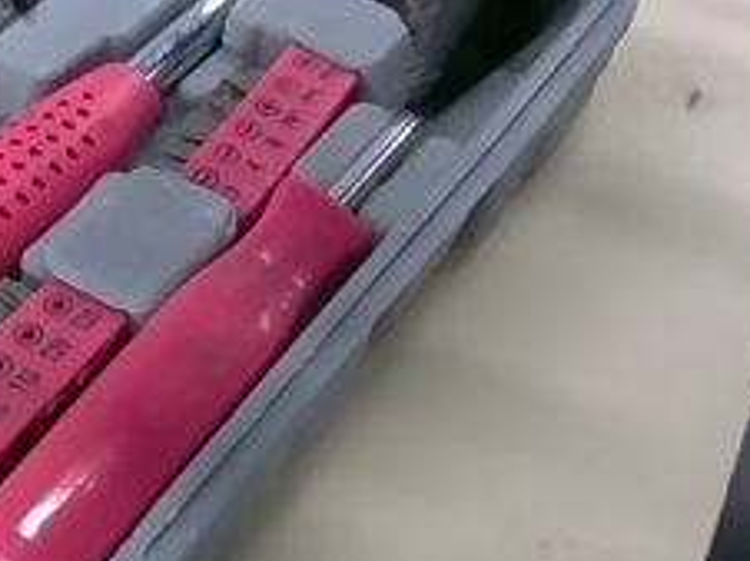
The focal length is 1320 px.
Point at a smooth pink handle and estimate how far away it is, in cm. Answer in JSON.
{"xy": [84, 486], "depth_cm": 18.4}
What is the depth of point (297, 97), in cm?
23.8
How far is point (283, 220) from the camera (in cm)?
21.4
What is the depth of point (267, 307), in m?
0.20
